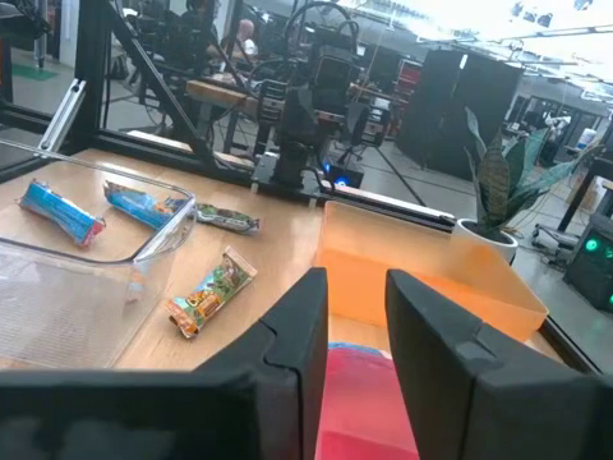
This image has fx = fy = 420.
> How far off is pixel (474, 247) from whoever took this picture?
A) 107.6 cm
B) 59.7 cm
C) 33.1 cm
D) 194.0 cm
B)
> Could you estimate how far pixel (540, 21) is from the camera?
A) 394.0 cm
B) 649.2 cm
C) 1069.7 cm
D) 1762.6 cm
A)
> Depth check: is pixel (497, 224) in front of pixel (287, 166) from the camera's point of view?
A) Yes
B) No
A)
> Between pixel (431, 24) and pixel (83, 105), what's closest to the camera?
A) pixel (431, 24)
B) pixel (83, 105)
B)
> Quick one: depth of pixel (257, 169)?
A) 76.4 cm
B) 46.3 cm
A)
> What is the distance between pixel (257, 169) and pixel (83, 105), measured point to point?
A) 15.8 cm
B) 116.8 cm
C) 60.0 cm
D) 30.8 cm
D)
